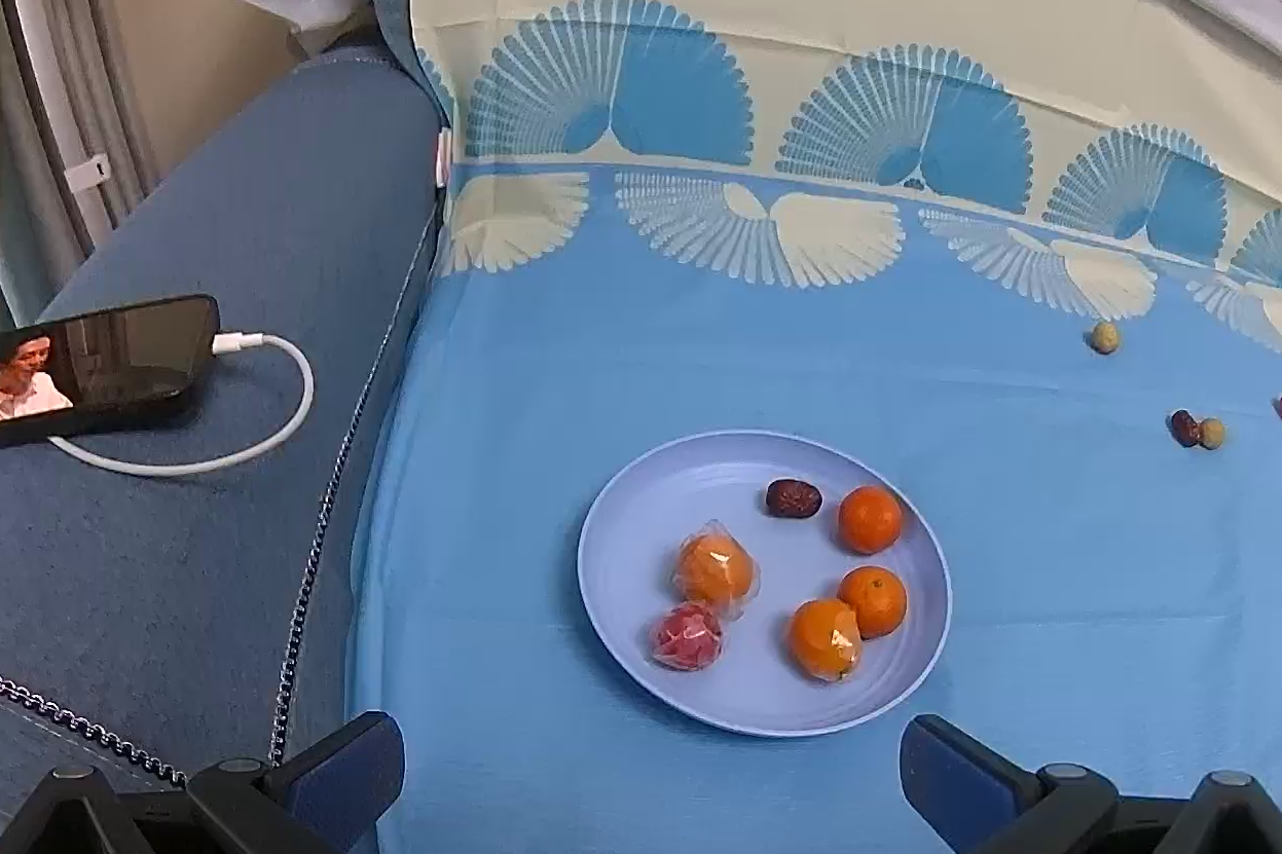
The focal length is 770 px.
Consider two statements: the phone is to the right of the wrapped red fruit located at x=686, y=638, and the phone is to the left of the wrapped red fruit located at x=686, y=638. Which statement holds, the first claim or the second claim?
the second claim
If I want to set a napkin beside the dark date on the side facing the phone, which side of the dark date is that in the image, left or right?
left
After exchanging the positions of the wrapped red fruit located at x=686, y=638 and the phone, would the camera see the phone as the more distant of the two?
yes
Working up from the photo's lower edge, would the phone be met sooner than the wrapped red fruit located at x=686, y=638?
no
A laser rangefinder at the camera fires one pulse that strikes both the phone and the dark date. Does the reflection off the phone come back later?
no
